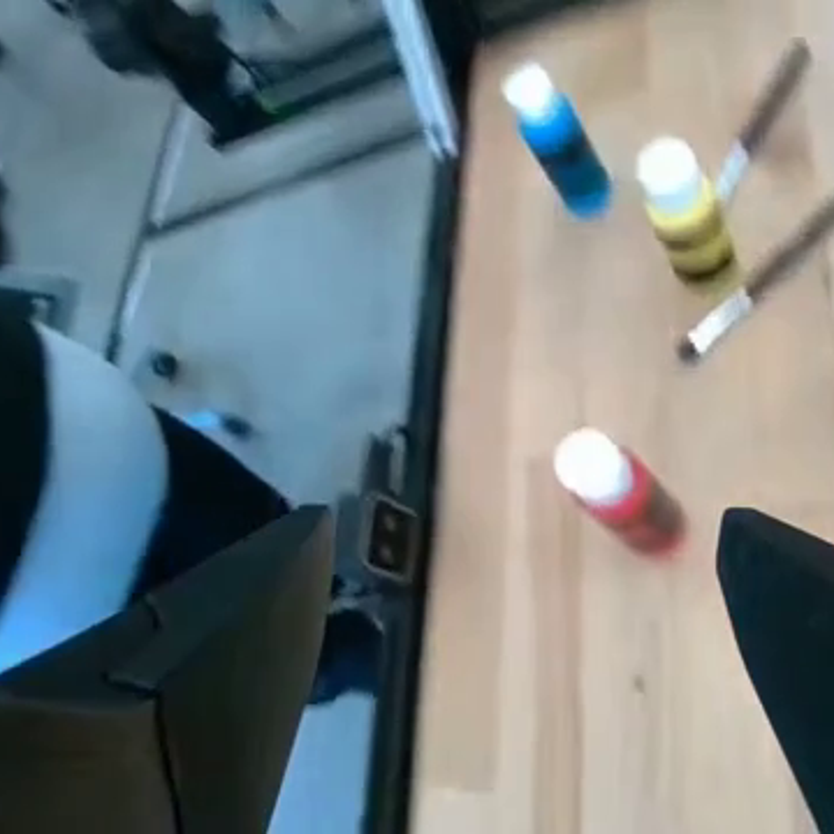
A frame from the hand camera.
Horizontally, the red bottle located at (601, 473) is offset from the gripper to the right.
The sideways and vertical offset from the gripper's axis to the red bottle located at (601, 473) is 46 mm right and 78 mm down.
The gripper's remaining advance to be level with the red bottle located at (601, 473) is 187 mm.
